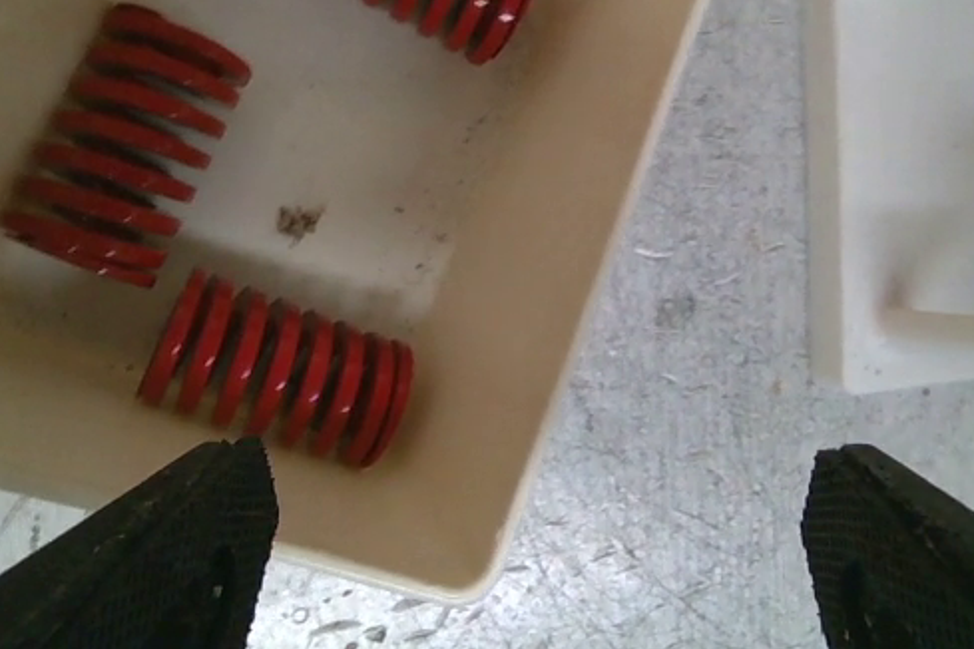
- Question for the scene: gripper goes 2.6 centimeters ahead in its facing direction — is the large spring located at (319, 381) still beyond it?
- yes
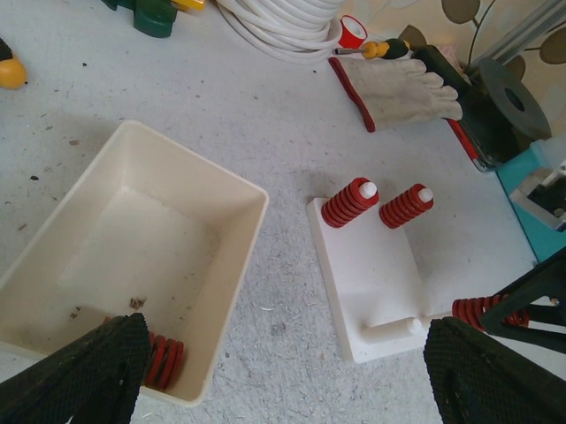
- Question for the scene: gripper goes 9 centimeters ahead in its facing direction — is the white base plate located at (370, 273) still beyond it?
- yes
